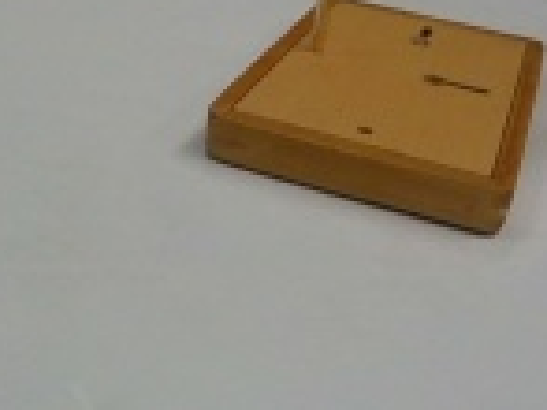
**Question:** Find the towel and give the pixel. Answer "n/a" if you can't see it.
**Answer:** n/a

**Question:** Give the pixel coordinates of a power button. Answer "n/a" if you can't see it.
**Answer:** n/a

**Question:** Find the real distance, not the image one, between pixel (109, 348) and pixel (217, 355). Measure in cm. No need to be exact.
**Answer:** 3 centimeters

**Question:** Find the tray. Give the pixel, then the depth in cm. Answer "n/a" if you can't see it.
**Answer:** (385, 113), 33 centimeters

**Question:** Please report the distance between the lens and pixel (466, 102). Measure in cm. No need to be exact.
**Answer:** 35 centimeters

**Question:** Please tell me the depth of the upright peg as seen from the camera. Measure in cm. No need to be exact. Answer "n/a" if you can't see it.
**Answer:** 39 centimeters

